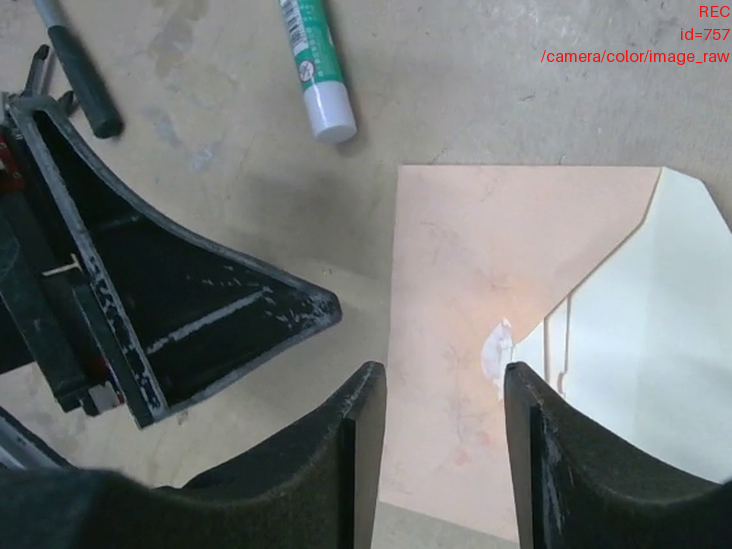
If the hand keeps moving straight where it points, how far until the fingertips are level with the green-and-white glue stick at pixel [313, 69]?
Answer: 6.6 inches
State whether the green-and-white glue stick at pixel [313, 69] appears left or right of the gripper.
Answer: left
